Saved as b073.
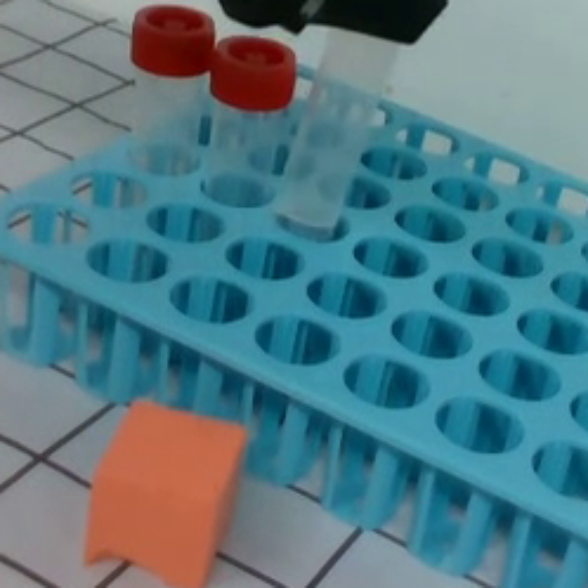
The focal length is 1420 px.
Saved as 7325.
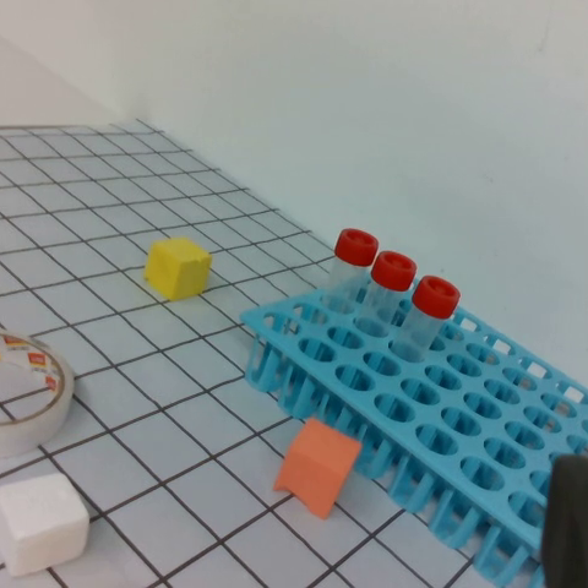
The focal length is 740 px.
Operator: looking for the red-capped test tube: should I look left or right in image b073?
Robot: left
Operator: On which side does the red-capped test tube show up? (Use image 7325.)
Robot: right
